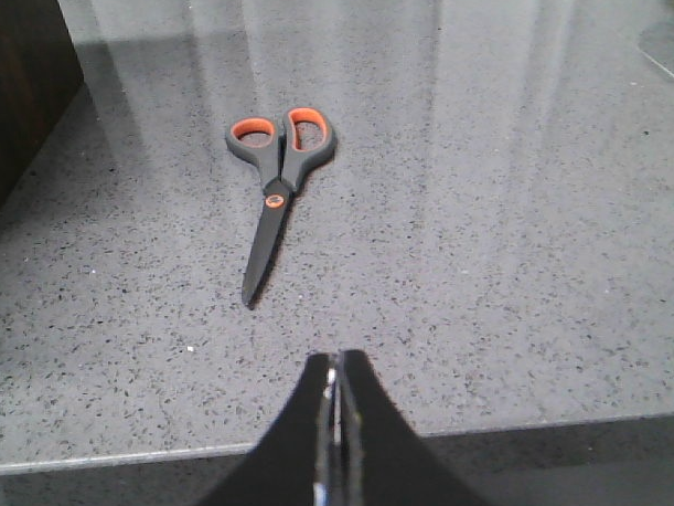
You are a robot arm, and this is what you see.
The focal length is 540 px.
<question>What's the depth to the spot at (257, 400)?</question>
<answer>approximately 9in</answer>
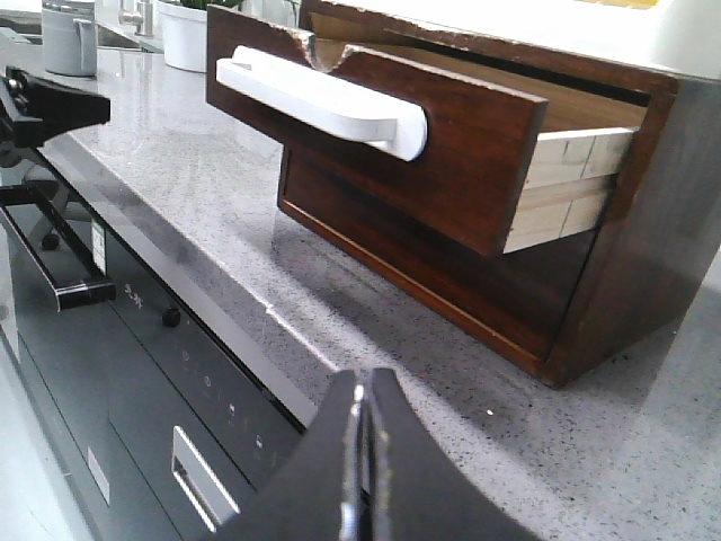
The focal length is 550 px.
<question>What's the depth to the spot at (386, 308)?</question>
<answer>approximately 17in</answer>
